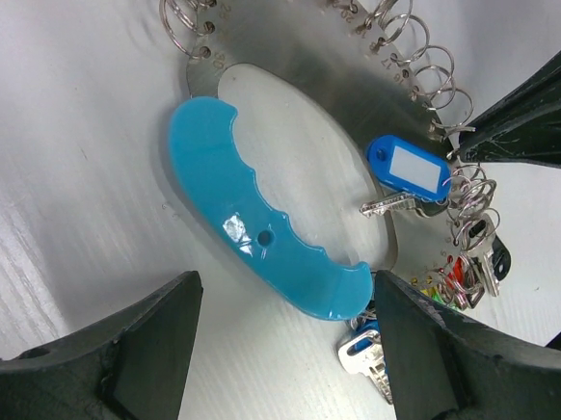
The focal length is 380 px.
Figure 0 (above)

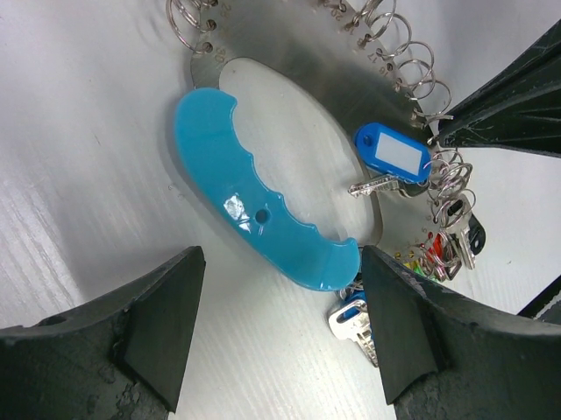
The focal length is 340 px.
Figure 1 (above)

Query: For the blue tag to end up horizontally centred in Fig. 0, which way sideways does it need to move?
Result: Left
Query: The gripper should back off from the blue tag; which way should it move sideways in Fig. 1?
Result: Left
